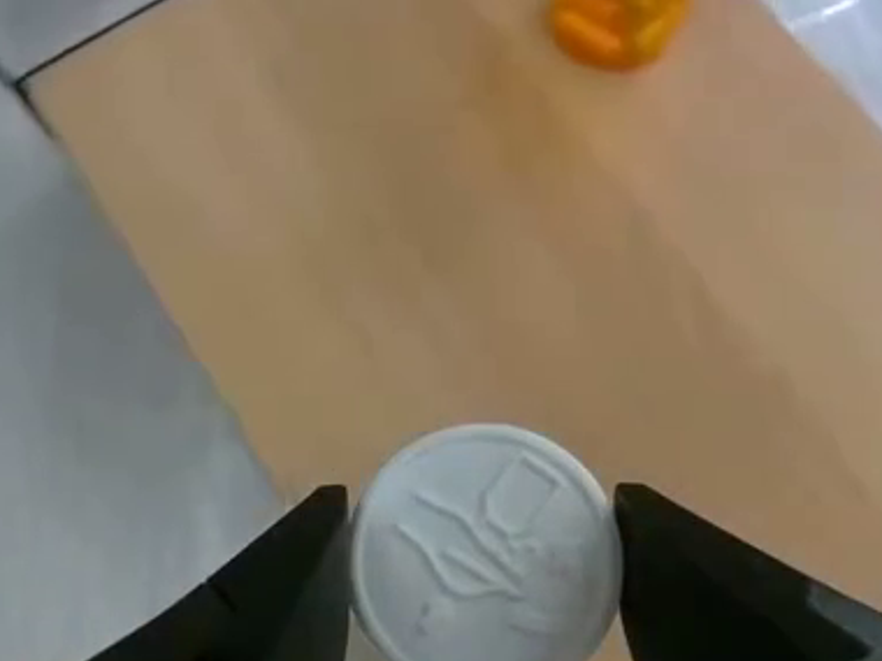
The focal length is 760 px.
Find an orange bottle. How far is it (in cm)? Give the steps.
Pixel: (616, 22)
Opposite edges: (553, 27), (674, 27)
Span in pixels = 674 - 553 = 121 px
Real span ≈ 3.6 cm
Depth = focal length · real span / span in pixels = 760 · 3.6 / 121 = 22.6 cm
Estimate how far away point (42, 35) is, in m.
0.28
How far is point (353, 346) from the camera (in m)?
0.20
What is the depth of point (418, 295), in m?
0.21
